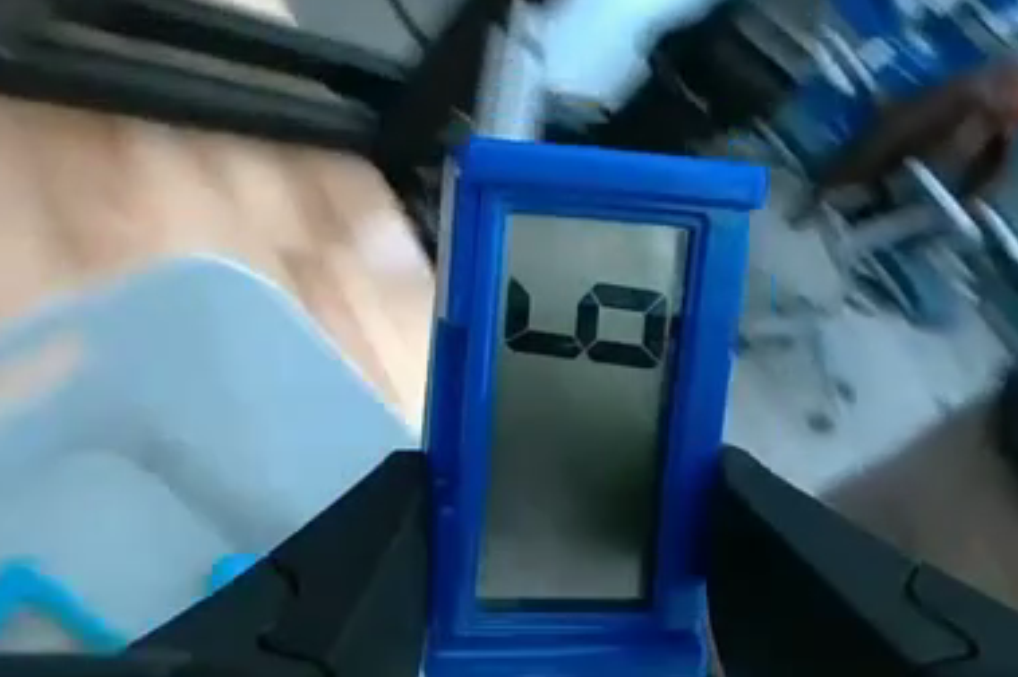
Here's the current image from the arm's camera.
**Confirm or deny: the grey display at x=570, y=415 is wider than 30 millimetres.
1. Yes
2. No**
2

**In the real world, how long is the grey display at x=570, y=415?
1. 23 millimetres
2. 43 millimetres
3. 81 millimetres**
2

